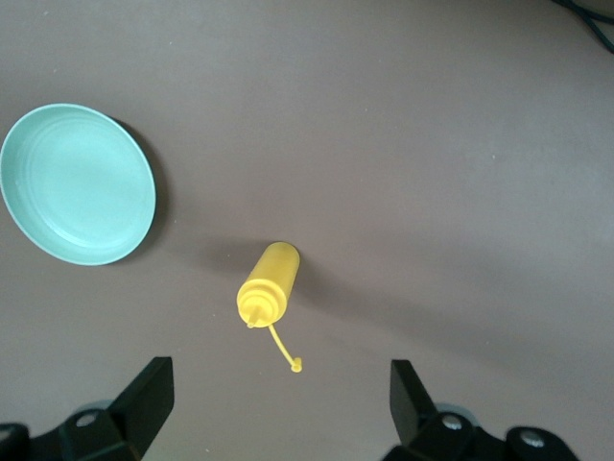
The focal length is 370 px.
To center on the yellow squeeze bottle at [263, 297], the arm must translate left.
Projected onto the approach axis, the distance from the fingertips to the yellow squeeze bottle at [263, 297] comes to 6.8 inches.
